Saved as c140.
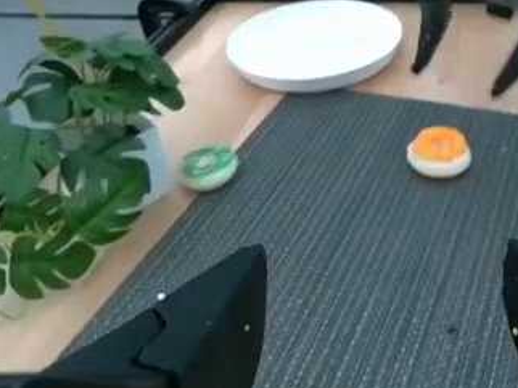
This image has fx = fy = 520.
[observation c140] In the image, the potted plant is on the left.
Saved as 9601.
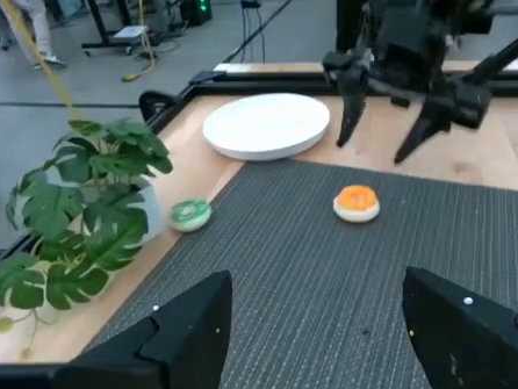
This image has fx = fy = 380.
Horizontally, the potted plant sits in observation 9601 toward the left.
